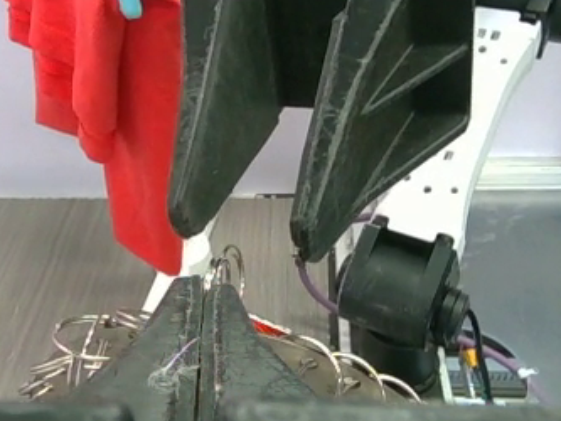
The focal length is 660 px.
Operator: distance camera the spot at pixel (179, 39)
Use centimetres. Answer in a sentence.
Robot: From the lens, the spot at pixel (179, 39) is about 38.2 cm away.
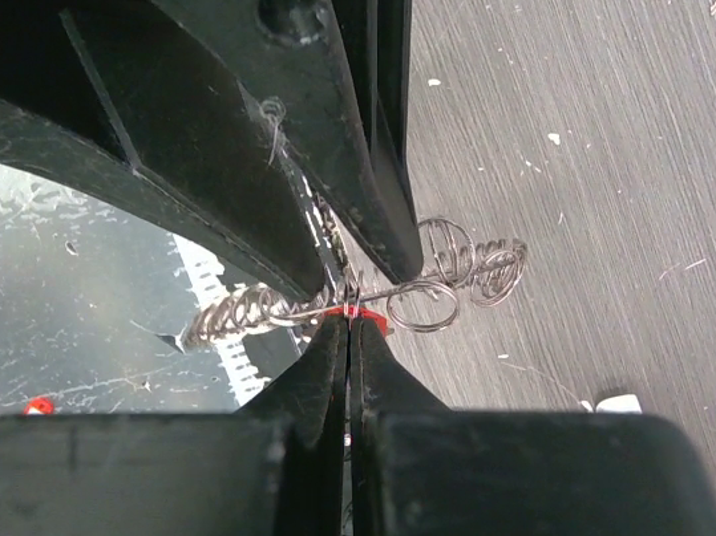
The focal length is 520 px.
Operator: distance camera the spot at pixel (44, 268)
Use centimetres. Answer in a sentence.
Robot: From the lens, the spot at pixel (44, 268) is about 46.6 cm away.
